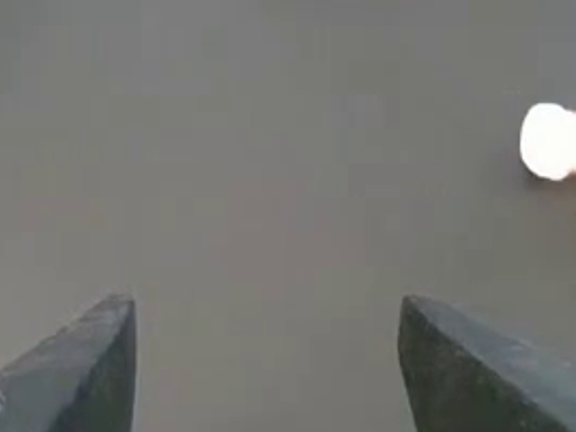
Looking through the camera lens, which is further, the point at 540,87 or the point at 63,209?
the point at 540,87

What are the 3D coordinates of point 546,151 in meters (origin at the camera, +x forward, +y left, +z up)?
(0.295, -0.103, 0.026)

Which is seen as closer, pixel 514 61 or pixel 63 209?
pixel 63 209

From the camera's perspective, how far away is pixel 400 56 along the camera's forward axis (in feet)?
1.05

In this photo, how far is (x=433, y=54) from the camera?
1.059 ft

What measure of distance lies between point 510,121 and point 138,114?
16.1cm

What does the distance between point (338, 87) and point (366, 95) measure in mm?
13

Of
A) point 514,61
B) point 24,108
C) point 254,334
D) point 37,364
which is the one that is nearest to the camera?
point 37,364

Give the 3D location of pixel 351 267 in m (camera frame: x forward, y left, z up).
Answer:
(0.286, -0.024, -0.021)

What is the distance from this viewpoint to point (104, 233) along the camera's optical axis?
0.923ft

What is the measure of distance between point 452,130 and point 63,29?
0.18 metres

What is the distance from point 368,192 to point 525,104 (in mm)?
82

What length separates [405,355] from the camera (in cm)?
10.8

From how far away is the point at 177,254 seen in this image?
0.922ft

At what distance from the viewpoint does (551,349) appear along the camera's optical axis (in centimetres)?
28.1

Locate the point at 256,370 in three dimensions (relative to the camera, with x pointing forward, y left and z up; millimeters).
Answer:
(268, 13, -59)

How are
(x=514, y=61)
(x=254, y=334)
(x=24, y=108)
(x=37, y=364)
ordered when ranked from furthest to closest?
(x=514, y=61) → (x=24, y=108) → (x=254, y=334) → (x=37, y=364)

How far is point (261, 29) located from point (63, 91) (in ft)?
0.31

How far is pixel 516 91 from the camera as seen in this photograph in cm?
32.0

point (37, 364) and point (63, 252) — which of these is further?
point (63, 252)

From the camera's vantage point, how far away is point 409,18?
329 millimetres

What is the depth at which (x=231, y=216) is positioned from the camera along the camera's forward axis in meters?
0.29

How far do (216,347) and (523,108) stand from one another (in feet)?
0.56
